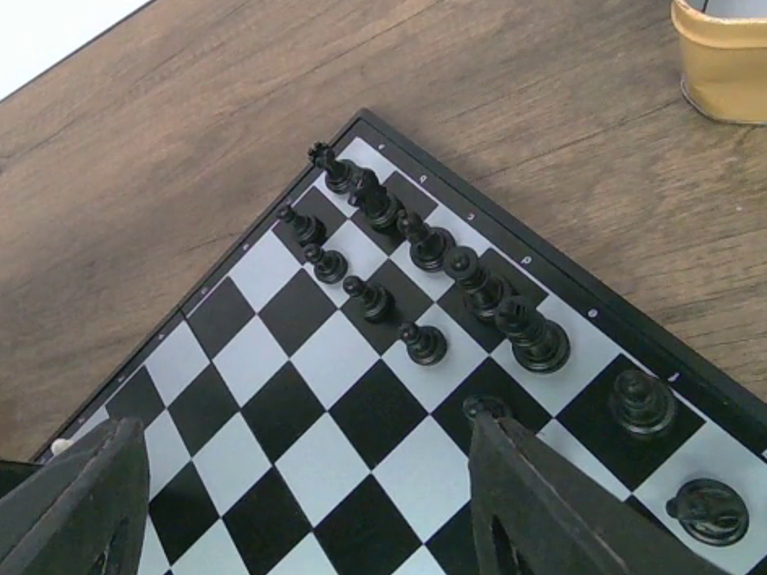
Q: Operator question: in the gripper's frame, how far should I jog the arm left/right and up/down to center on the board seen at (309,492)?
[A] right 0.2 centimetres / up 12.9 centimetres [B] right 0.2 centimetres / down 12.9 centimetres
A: B
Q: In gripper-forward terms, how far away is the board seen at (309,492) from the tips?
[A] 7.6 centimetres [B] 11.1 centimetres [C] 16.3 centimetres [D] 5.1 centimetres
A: B
